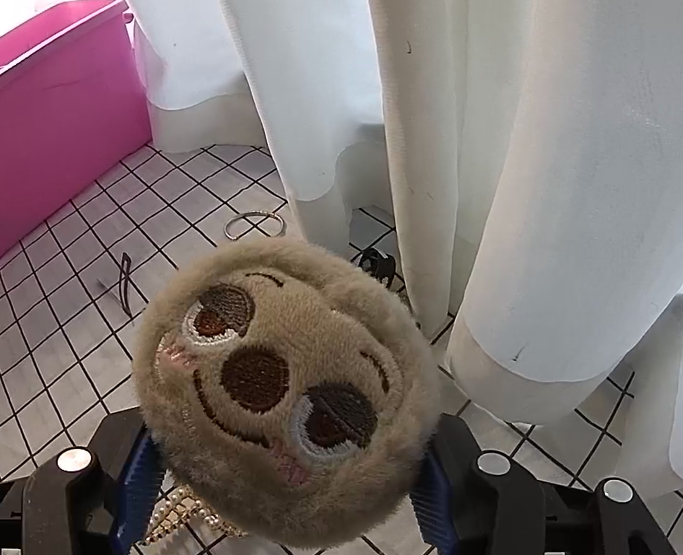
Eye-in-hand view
greater camera distance (the point at (146,287), the plush sloth-face charm at (283,395)): the point at (146,287)
camera depth of the point at (416,376): 9 cm
the point at (312,170) observed depth: 29 cm
the point at (377,149) or the point at (25,490) nearer camera: the point at (25,490)
measured distance the plush sloth-face charm at (283,395) to the point at (416,376): 3 cm
